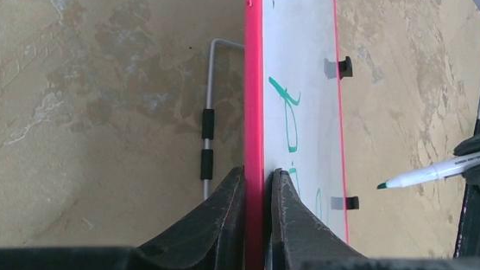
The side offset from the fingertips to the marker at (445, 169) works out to 4.0in right.
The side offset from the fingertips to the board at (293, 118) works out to 0.6in right.
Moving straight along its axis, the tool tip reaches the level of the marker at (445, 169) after 1.5in.
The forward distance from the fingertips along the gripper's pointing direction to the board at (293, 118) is 1.7in.
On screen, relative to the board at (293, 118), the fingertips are lower.
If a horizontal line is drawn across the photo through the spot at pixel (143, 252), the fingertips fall above it.
